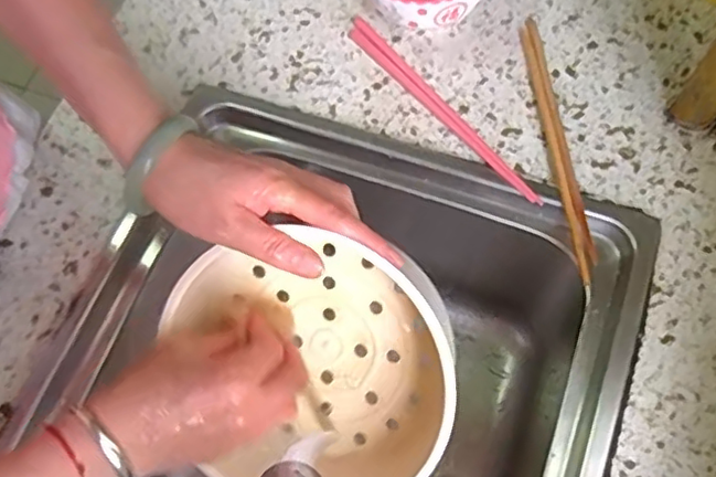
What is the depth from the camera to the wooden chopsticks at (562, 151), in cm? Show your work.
Edge pixels: (524, 22), (590, 279)
Physical size across the line of sight ≈ 21.3 cm
Size in the image = sqrt((590 - 524)^2 + (279 - 22)^2) = 265 px
Focal length ≈ 660 px
Depth = focal length * physical size / size in the image = 660 * 21.3 / 265 = 53.0 cm
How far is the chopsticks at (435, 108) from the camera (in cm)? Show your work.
Edge pixels: (352, 21), (535, 204)
Physical size across the line of sight ≈ 21.6 cm
Size in the image = sqrt((535 - 352)^2 + (204 - 21)^2) = 259 px
Depth = focal length * physical size / size in the image = 660 * 21.6 / 259 = 55.0 cm
